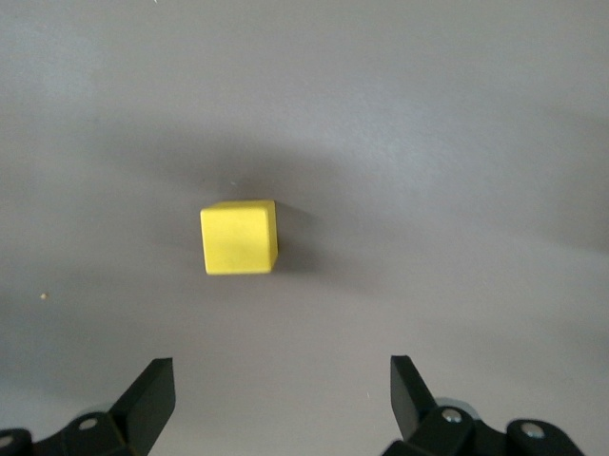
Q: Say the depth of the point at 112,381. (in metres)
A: 0.354 m or so.
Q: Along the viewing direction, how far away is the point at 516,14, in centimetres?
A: I'd estimate 27.6 cm.
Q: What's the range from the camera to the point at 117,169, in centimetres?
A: 31.3 cm or so.
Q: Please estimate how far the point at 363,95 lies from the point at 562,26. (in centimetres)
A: Somewhere around 15.6 cm.
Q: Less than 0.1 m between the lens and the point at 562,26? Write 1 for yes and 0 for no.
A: 0
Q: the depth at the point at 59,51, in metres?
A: That's 0.295 m.
